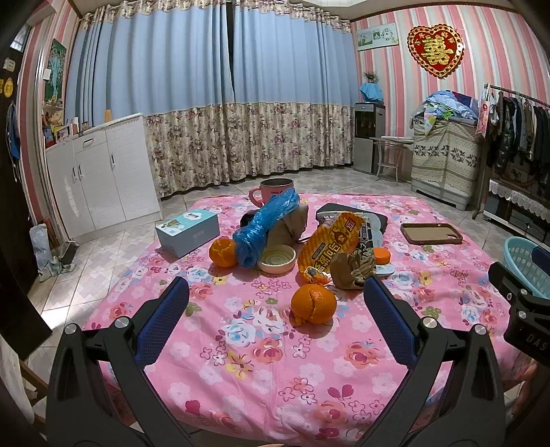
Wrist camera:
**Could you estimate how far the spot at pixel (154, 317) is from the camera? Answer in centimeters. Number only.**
6.8

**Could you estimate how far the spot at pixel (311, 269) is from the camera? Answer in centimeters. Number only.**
29.3

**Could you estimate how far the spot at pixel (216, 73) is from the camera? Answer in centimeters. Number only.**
186.6

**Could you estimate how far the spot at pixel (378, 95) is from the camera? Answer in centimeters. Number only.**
234.0

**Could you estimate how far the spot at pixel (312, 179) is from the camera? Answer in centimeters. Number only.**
250.5

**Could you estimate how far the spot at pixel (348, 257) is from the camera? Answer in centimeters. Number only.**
24.3

